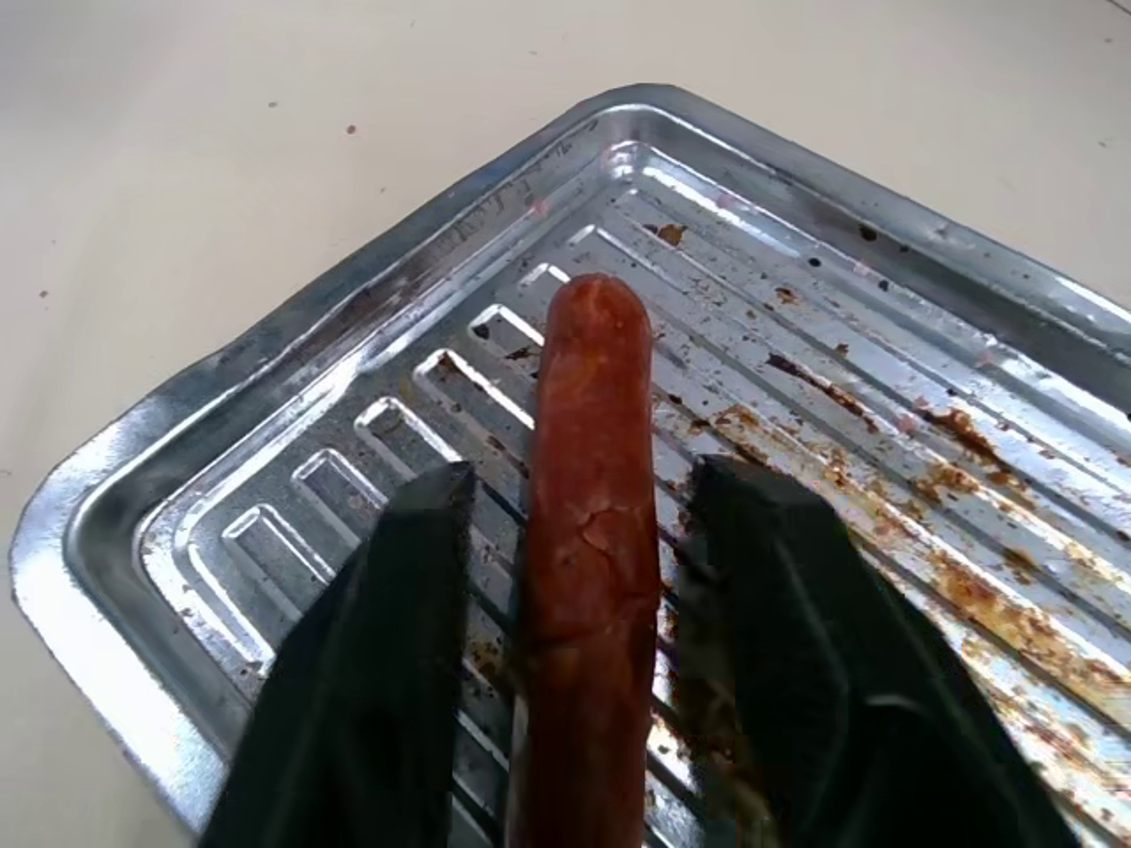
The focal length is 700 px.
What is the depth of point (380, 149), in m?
0.161
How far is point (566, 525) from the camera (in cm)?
8.7
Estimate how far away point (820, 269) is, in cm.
13.0
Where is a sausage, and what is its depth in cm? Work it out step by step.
Position in the image: (589, 530)
Edge pixels: (522, 558), (658, 568)
Size in the image = sqrt((658 - 522)^2 + (568 - 558)^2) = 136 px
Physical size ≈ 1.7 cm
Depth = focal length * physical size / size in the image = 700 * 1.7 / 136 = 8.8 cm
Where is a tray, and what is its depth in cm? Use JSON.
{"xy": [214, 440], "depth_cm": 11.0}
